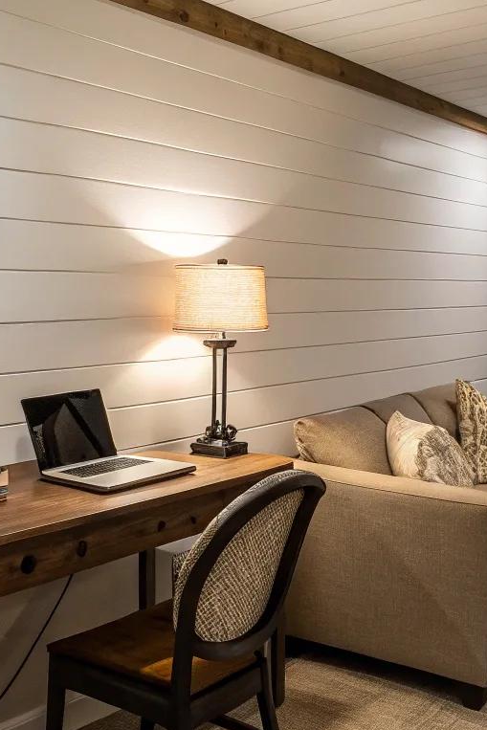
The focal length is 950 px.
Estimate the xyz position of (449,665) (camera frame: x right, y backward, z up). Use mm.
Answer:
(661, -3101, -970)

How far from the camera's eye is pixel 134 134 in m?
3.00

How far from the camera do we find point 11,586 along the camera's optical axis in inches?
78.5

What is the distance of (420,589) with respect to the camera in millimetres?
3123

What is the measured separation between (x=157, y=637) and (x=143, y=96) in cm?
168

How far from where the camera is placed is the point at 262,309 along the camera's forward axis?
308cm

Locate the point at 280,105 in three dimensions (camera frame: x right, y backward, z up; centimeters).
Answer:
(14, -367, 99)

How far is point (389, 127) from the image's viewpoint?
438 centimetres

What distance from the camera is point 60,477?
8.02 ft

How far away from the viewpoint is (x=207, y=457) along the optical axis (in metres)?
3.00

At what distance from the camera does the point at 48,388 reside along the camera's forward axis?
2742mm

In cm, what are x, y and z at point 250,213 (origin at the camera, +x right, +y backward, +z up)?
(2, -354, 56)

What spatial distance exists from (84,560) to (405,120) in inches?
119

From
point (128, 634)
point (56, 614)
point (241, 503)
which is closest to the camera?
point (241, 503)

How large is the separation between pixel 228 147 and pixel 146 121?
0.44 m

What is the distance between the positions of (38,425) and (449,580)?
55.1 inches

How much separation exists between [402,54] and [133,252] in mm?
1611

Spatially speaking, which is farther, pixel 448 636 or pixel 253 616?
pixel 448 636

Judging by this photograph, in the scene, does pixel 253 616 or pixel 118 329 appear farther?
pixel 118 329

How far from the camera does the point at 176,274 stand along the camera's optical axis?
3.01 metres

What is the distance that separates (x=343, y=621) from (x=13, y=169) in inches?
73.5

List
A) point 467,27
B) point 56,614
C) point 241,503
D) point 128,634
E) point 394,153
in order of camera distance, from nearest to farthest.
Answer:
point 241,503 < point 128,634 < point 56,614 < point 467,27 < point 394,153
